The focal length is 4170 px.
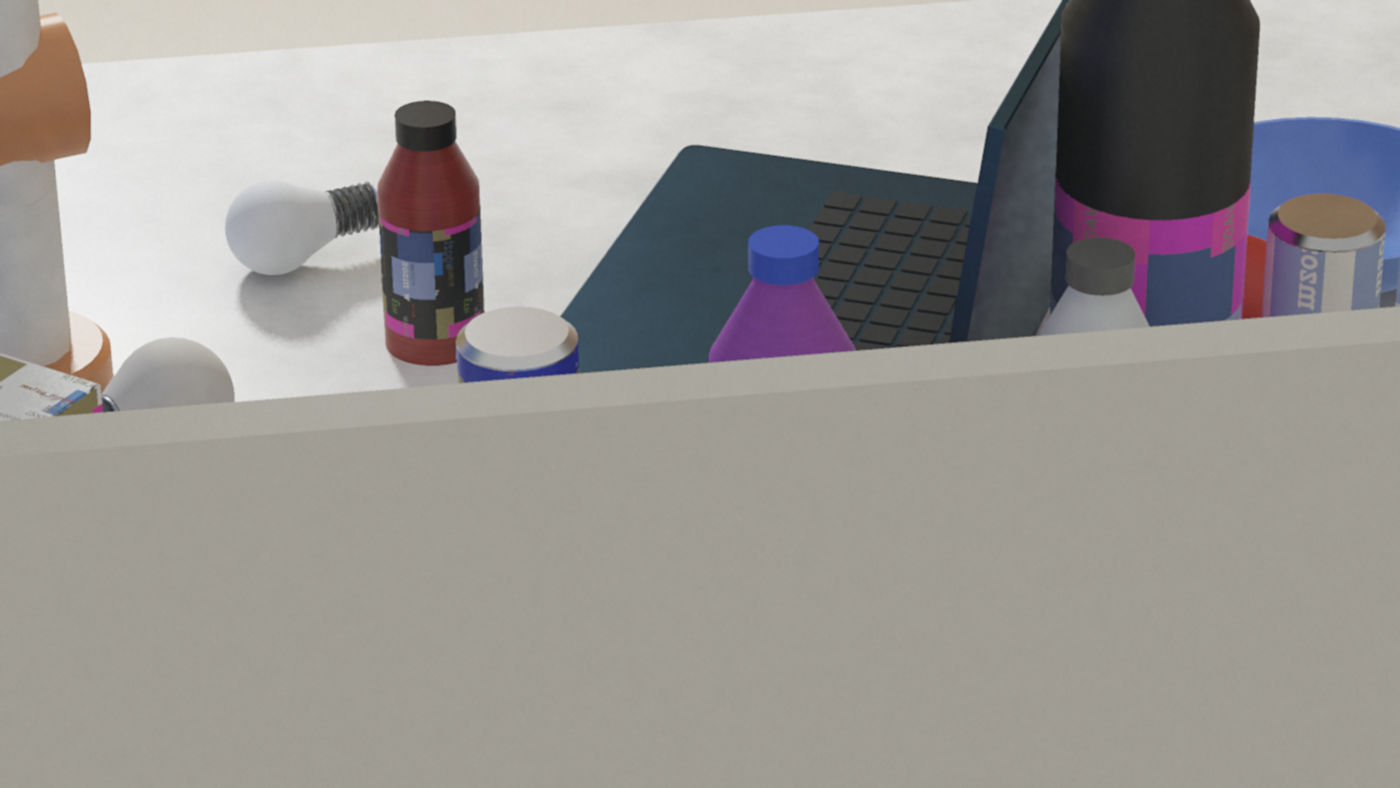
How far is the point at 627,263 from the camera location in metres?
2.124

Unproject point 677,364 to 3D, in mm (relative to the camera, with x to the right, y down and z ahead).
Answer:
(-11, -14, 2033)

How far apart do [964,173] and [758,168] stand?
0.370 ft

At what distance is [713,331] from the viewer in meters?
2.062

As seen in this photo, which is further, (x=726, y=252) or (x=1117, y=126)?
(x=726, y=252)

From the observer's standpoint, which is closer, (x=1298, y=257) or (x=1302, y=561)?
(x=1302, y=561)

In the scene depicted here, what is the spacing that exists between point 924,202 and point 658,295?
171mm

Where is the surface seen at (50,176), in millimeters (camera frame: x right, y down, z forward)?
(-304, -102, 1955)

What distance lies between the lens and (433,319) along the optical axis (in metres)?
2.046

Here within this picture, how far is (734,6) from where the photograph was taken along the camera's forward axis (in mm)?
4046

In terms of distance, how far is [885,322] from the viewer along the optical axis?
206.6cm

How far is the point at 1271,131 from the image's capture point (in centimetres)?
218.8

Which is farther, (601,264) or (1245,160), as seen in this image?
(601,264)

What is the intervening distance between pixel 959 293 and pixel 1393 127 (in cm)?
42.7

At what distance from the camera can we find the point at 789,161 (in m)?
2.223

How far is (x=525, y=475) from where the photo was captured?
1.189 metres

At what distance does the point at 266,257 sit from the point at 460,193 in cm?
14.5
